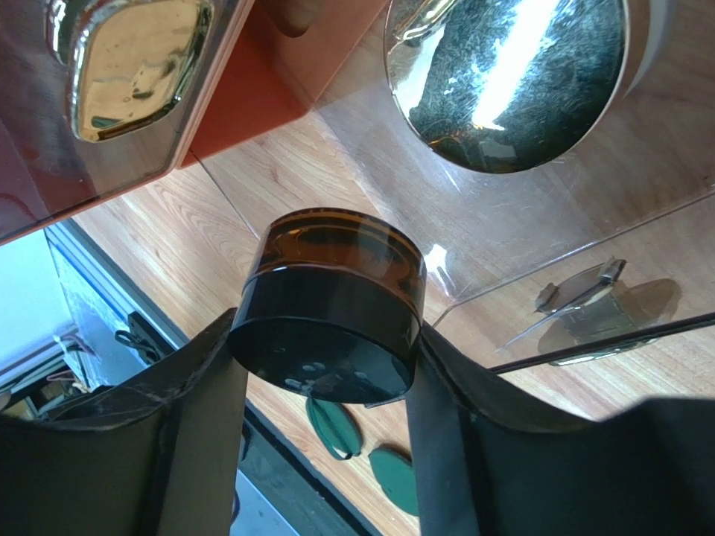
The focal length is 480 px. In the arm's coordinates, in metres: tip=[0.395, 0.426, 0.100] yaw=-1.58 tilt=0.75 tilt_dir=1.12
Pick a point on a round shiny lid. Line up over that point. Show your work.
Round shiny lid: pixel (510, 78)
Where the gripper would land: (453, 224)
Offset right in the picture ≈ 0.034 m
Offset up in the picture ≈ 0.073 m
Picture right, in the arm's axes = (cos(yaw), sin(yaw)) = (cos(-1.58), sin(-1.58)) = (-0.009, -1.000)
Picture up, in the arm's axes = (-sin(yaw), cos(yaw)) = (1.000, -0.009)
Move = offset right · picture right + offset up · picture up = 0.034 · (-0.009, -1.000) + 0.073 · (1.000, -0.009) = (0.073, -0.035) m
Goal = tip + move = (0.395, 0.426) + (0.073, -0.035) = (0.468, 0.391) m
Length of the move = √(0.073² + (-0.035)²) = 0.081 m
Lined up to begin with (within 0.02 m)? 0.081 ≥ 0.02, so no
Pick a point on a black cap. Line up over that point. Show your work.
Black cap: pixel (331, 301)
Where the gripper would land: (453, 224)
Offset right in the picture ≈ 0.021 m (measured parallel to the ground, though from here the point appears left of the landing spot)
Offset up in the picture ≈ 0.031 m (measured parallel to the ground, though from here the point appears below the landing spot)
Picture right, in the arm's axes = (cos(yaw), sin(yaw)) = (cos(-1.58), sin(-1.58)) = (-0.009, -1.000)
Picture up, in the arm's axes = (-sin(yaw), cos(yaw)) = (1.000, -0.009)
Move = offset right · picture right + offset up · picture up = 0.021 · (-0.009, -1.000) + 0.031 · (1.000, -0.009) = (0.031, -0.021) m
Goal = tip + move = (0.395, 0.426) + (0.031, -0.021) = (0.426, 0.405) m
Length of the move = √(0.031² + (-0.021)²) = 0.037 m
Lined up to begin with (within 0.02 m)? 0.037 ≥ 0.02, so no
